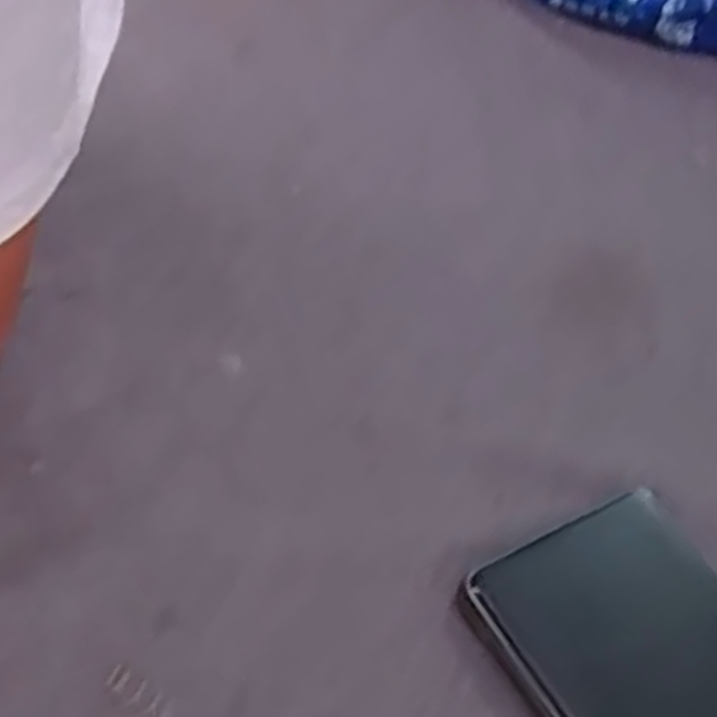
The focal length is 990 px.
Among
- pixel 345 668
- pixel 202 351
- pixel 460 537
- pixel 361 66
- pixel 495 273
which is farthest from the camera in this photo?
pixel 361 66

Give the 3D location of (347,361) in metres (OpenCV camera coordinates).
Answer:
(-0.004, 0.001, 0.366)

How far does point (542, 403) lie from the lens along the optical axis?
36.8cm

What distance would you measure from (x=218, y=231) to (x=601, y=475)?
176mm

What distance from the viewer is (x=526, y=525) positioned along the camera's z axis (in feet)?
1.093

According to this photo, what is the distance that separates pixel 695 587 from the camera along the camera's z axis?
0.307 metres

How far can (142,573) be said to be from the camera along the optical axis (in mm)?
309

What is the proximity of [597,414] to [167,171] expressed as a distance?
0.664 feet

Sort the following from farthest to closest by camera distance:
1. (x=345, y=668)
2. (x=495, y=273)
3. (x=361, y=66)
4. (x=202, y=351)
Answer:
(x=361, y=66) → (x=495, y=273) → (x=202, y=351) → (x=345, y=668)

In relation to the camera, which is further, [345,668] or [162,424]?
[162,424]

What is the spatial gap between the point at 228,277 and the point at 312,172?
6.7 cm

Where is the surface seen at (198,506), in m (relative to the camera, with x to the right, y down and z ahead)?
(-0.054, 0.050, 0.326)

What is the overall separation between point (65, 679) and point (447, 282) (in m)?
0.208

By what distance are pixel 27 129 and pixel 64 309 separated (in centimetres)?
11.4

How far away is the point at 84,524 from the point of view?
319 millimetres

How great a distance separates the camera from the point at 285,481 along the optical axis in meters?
0.329

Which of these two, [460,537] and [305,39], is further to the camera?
[305,39]

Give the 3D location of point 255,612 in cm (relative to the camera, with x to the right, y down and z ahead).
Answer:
(-3.2, 8.0, 30.2)

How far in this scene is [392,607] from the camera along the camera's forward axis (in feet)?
1.019

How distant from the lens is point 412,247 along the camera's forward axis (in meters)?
0.406

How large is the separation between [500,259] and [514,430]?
0.289 feet

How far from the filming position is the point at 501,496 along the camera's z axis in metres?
0.340

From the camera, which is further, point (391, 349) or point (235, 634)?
point (391, 349)
